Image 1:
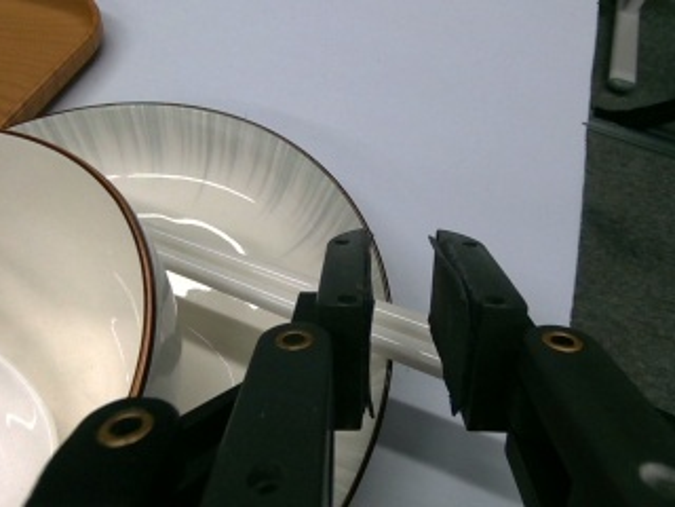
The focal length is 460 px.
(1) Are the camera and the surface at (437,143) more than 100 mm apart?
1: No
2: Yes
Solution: 2
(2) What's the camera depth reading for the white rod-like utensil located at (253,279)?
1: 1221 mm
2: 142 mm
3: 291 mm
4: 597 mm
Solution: 2
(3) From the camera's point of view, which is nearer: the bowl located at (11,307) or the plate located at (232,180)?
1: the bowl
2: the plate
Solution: 1
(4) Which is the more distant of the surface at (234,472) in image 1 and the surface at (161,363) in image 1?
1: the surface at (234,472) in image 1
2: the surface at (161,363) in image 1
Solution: 2
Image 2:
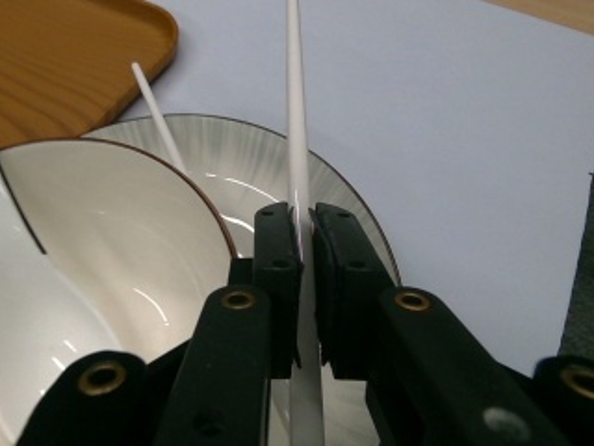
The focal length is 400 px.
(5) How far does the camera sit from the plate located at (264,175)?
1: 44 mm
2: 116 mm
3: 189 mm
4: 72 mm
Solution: 3
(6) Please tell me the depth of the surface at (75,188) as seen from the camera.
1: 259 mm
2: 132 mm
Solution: 2
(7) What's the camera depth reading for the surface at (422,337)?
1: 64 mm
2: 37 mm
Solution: 1
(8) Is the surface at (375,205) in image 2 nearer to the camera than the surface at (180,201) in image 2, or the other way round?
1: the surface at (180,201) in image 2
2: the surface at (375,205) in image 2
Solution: 1
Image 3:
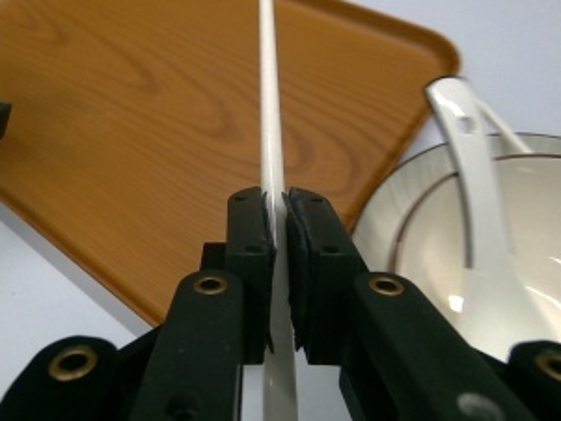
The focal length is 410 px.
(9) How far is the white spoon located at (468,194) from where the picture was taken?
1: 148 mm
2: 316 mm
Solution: 1
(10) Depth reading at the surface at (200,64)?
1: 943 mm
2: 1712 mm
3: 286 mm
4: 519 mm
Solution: 3
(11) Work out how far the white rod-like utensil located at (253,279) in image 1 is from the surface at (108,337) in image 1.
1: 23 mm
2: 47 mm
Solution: 2
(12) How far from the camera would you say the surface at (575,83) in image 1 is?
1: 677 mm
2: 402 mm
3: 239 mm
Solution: 3
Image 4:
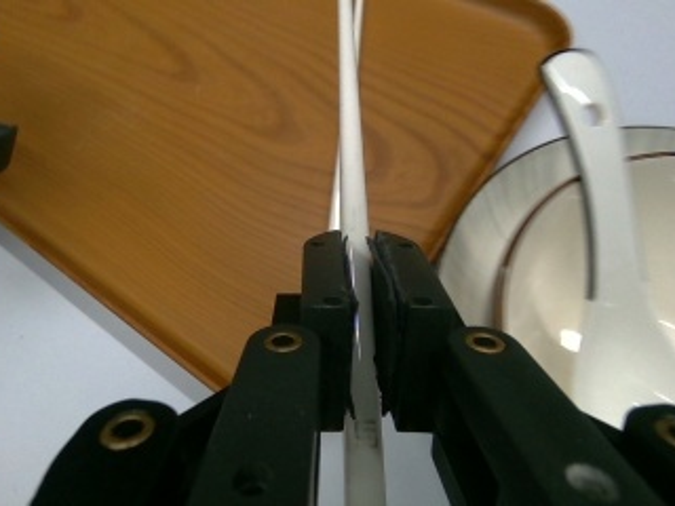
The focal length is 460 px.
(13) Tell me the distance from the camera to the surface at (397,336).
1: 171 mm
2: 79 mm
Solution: 2
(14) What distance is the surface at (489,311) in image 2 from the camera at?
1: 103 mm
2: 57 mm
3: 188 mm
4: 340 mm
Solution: 3
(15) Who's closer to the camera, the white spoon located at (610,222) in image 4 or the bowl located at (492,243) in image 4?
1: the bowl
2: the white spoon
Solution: 2
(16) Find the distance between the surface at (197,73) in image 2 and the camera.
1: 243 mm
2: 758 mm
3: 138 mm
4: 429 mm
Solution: 1
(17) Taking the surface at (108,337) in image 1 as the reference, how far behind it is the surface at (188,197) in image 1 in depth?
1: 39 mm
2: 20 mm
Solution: 1
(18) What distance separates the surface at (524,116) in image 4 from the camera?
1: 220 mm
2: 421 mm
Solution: 1
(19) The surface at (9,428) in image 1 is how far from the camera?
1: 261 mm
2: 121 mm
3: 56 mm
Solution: 2
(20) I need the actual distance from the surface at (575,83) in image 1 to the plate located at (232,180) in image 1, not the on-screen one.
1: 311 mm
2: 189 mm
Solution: 2
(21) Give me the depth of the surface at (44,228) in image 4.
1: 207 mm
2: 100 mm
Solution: 1
